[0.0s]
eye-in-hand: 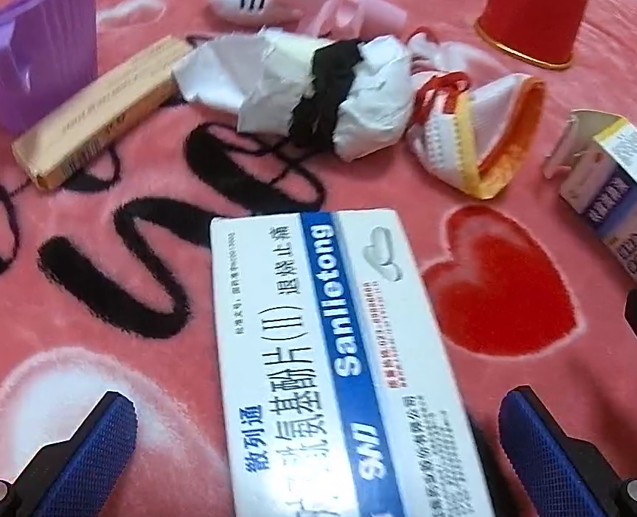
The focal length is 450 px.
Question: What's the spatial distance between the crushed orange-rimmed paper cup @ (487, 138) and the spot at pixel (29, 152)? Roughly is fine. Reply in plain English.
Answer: I'd say 7 inches.

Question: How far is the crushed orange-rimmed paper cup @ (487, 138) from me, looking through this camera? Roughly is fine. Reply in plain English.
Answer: Around 6 inches.

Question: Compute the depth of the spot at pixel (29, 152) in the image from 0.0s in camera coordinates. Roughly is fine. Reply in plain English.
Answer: Close to 6 inches.

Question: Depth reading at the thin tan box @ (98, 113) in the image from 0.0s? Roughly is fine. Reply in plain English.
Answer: It's 6 inches away.

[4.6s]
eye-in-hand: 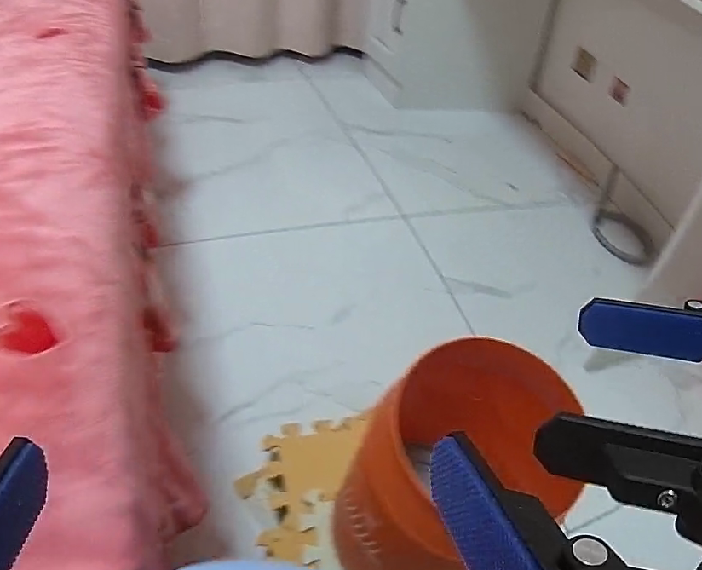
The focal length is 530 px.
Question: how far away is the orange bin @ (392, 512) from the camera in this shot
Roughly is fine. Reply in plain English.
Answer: It's 17 inches away.

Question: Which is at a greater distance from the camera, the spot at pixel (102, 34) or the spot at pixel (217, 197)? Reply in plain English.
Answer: That would be the spot at pixel (217, 197).

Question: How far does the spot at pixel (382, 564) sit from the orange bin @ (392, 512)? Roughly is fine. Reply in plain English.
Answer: Approximately 4 inches.

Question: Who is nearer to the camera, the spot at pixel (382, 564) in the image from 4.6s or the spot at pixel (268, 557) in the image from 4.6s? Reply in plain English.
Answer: That's the spot at pixel (382, 564) in the image from 4.6s.

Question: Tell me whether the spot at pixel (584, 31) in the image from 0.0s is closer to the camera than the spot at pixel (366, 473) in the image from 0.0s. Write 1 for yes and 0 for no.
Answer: 0

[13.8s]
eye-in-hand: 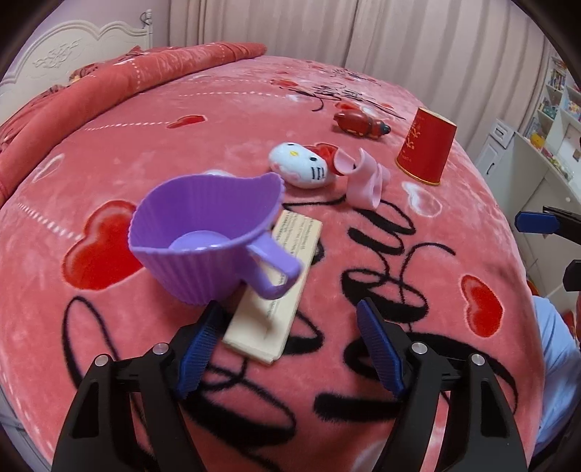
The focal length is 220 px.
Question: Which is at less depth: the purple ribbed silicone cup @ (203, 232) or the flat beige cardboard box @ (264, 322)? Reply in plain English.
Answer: The flat beige cardboard box.

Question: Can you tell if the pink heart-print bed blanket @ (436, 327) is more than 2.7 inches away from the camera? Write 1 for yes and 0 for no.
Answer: 1

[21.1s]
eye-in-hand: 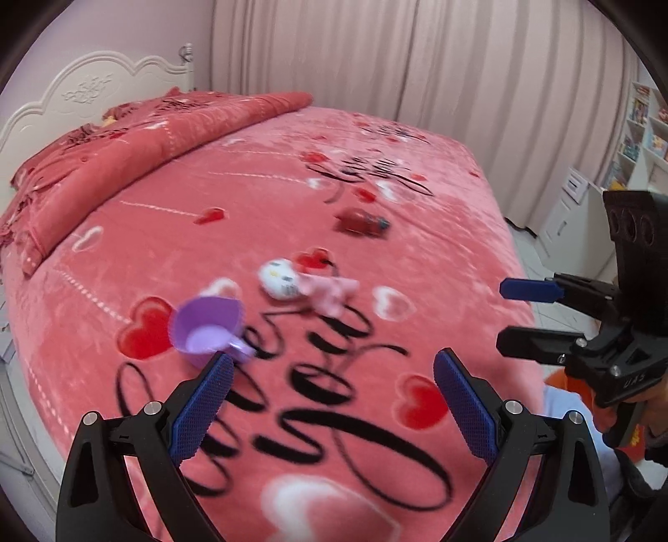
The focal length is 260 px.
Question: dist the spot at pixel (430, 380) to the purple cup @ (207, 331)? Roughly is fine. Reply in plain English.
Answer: 9 inches or so.

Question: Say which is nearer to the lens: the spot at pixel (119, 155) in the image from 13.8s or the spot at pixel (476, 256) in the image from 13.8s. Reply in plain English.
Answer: The spot at pixel (476, 256) in the image from 13.8s is closer to the camera.

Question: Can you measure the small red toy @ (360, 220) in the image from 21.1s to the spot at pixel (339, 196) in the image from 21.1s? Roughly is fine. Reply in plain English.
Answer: About 5 inches.

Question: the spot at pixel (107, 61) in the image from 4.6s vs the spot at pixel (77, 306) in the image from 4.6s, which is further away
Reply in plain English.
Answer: the spot at pixel (107, 61) in the image from 4.6s

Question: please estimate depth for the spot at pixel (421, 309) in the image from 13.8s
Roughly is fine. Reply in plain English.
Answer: Estimated at 5 inches.

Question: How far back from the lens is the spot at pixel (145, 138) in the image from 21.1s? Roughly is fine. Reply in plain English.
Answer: The depth is 19 inches.

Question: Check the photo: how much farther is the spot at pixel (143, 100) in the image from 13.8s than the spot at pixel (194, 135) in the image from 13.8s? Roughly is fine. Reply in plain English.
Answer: About 6 inches further away.

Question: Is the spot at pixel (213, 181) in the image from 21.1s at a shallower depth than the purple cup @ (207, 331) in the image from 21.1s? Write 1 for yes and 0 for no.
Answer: 0

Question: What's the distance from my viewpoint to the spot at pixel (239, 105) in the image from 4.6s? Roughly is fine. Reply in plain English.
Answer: 60 inches or so.

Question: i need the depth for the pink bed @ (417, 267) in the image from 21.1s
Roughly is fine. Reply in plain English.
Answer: Approximately 14 inches.

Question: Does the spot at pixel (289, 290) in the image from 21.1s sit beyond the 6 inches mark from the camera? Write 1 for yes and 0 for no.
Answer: 1

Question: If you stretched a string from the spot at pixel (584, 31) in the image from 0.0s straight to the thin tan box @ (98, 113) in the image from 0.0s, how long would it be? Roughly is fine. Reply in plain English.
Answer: About 13 inches apart.

